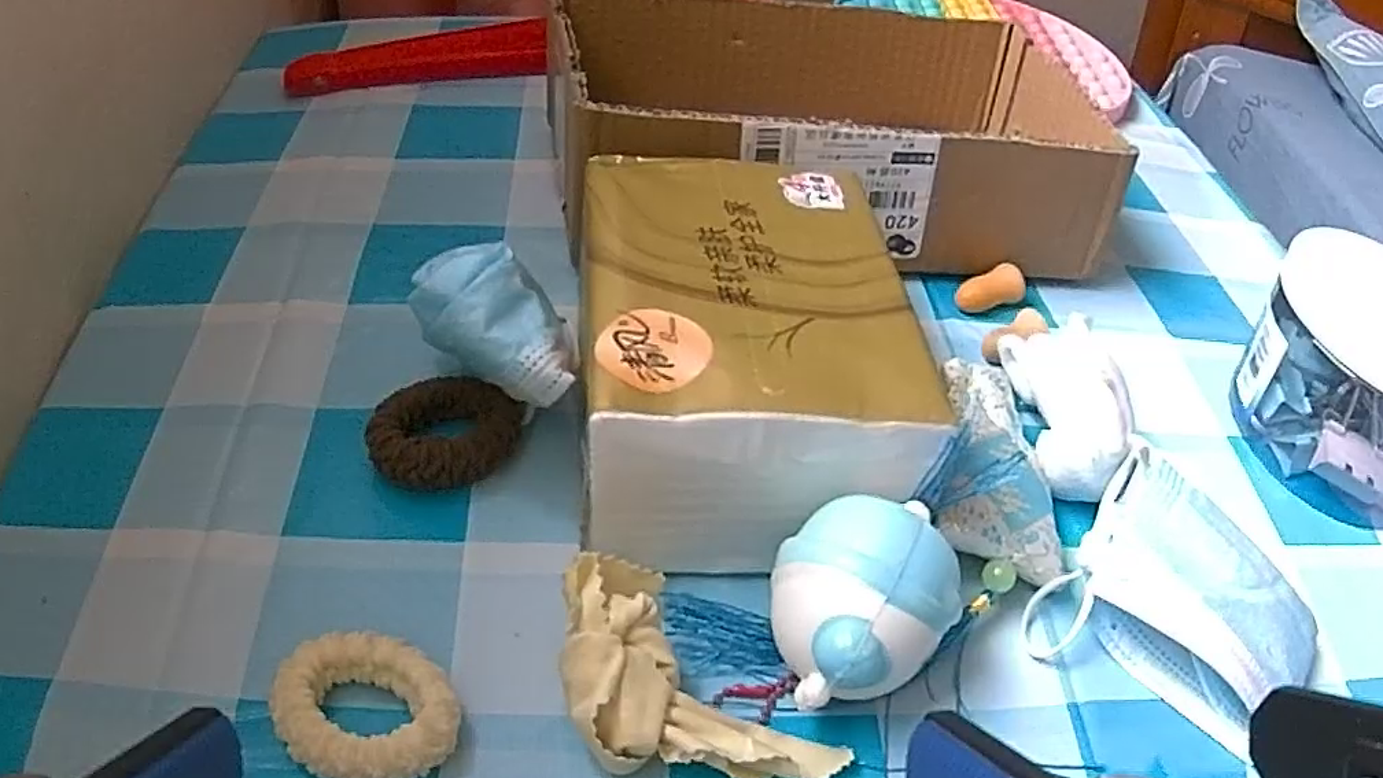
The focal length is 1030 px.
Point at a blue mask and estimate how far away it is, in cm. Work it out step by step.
Position in the image: (476, 308)
Opposite edges: (436, 255), (555, 401)
Size in pixels = sqrt((555 - 436)^2 + (401 - 255)^2) = 188 px
Real size: about 5.2 cm
Depth = focal length * real size / size in pixels = 1030 * 5.2 / 188 = 28.5 cm
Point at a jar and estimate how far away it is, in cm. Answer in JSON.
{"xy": [1368, 369], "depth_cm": 26.9}
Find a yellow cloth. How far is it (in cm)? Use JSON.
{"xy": [629, 704], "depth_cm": 23.4}
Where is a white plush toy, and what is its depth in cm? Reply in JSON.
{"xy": [1064, 369], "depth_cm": 29.5}
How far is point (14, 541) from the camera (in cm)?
29.3
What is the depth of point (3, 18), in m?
0.282
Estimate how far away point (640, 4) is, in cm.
43.2
